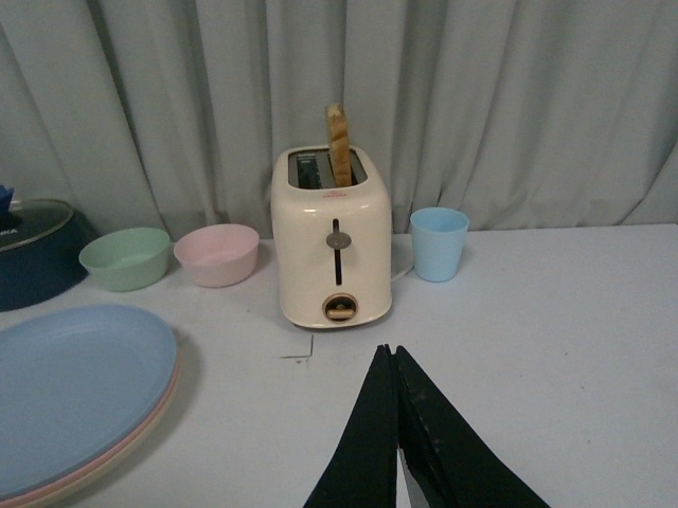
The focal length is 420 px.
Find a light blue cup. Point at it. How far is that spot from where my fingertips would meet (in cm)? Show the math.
Where the fingertips would meet: pixel (372, 354), depth ≈ 10.0 cm
Light blue cup: pixel (440, 241), depth ≈ 54.0 cm
Ahead = object depth - fingertip depth = 54.0 - 10.0 = 44.0 cm
Right of the fingertips ≈ 12.0 cm
Down from the fingertips ≈ -4.5 cm
Total distance = √(ahead² + right² + down²) = √(44.0² + 12.0² + (-4.5)²) = 45.8 cm
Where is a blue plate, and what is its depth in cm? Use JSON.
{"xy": [74, 386], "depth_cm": 42.6}
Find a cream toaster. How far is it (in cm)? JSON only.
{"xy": [331, 249], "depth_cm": 42.9}
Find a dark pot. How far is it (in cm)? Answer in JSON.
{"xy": [32, 255], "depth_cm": 53.3}
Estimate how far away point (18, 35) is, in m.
0.488
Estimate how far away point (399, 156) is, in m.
0.614
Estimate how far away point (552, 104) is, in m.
0.575
